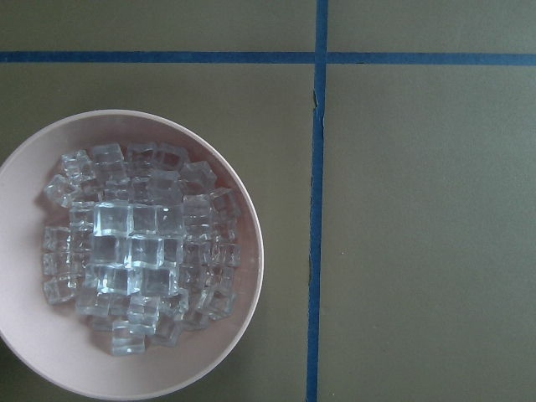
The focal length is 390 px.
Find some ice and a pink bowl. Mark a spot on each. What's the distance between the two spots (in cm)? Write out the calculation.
Ice: pixel (60, 192), depth: about 30.8 cm
Pink bowl: pixel (48, 338), depth: about 29.7 cm
Difference across the image: about 11.3 cm
Depth difference = 30.8 - 29.7 = 1.1 cm
Straight-line distance = sqrt(difference across the image^2 + depth difference^2) = sqrt(11.3^2 + 1.1^2) = 11.4 cm
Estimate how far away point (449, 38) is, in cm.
34.2
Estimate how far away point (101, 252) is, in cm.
31.0
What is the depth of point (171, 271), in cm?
31.0
